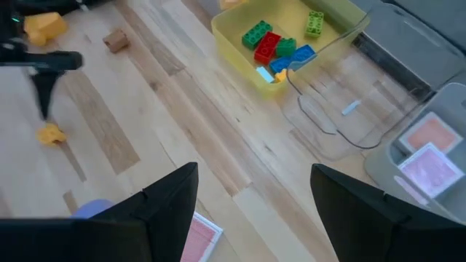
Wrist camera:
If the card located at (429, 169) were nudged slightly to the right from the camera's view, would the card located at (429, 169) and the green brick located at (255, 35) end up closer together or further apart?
further apart
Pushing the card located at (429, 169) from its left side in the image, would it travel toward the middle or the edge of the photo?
the edge
